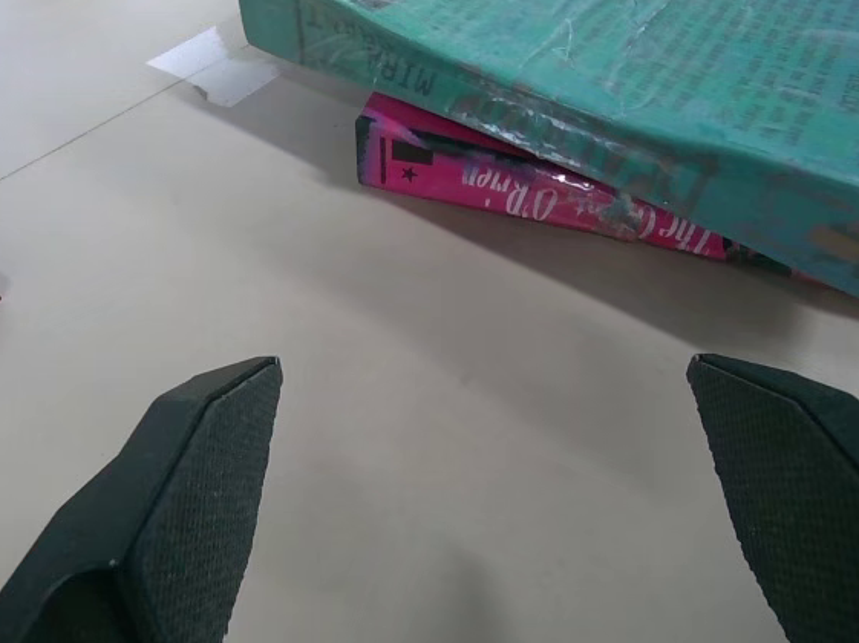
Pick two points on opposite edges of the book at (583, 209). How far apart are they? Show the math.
True size ≈ 13.6 cm
Edges: (357, 134), (742, 262)
Apparent size = √((742 - 357)² + (262 - 134)²) = 406 px
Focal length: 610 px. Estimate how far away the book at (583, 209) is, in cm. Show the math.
Distance = focal length · true size / apparent size = 610 · 13.6 / 406 = 20.4 cm
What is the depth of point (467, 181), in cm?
20.4
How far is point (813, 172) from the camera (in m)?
0.148
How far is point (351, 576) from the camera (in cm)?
12.9
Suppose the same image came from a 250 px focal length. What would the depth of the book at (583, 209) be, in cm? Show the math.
Distance = focal length · true size / apparent size = 250 · 13.6 / 406 = 8.4 cm
